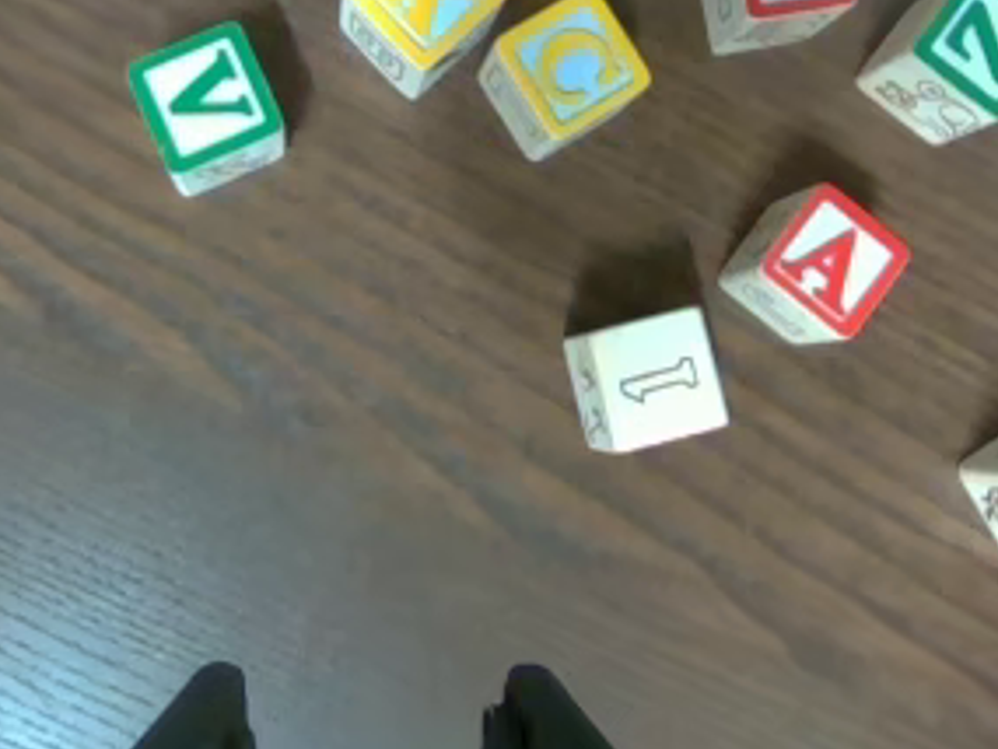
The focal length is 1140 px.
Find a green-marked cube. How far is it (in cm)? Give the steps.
Pixel: (201, 85)
Edges: (152, 135), (263, 84)
Size in pixels = √((263 − 152)² + (135 − 84)²) = 122 px
Real size ≈ 3.0 cm
Distance = focal length × real size / size in pixels = 1140 × 3.0 / 122 = 28.0 cm
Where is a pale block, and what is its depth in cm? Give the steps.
Pixel: (646, 369)
Edges: (631, 322), (661, 444)
Size in pixels = √((661 − 631)² + (444 − 322)²) = 126 px
Real size ≈ 3.1 cm
Distance = focal length × real size / size in pixels = 1140 × 3.1 / 126 = 28.0 cm
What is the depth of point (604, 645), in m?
0.30
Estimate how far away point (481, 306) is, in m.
0.31
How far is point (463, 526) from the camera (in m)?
0.30
